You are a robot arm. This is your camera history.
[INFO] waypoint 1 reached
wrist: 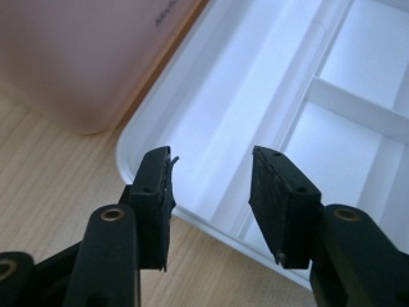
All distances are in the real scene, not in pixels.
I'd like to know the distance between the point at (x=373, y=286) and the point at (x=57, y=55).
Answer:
12.8 centimeters
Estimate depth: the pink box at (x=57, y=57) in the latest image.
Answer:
11.4 centimeters
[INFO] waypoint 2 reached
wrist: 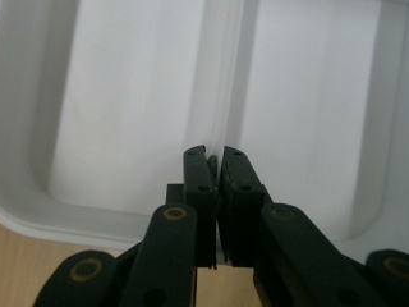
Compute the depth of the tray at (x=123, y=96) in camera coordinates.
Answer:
19.2 centimeters
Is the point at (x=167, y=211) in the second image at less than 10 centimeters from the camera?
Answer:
yes
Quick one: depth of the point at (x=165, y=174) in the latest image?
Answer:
18.9 centimeters
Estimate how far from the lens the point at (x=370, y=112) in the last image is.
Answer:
20.6 centimeters
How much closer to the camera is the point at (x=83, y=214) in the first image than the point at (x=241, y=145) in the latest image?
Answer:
3.4 centimeters
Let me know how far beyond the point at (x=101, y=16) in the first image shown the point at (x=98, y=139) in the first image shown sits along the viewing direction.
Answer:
5.9 centimeters
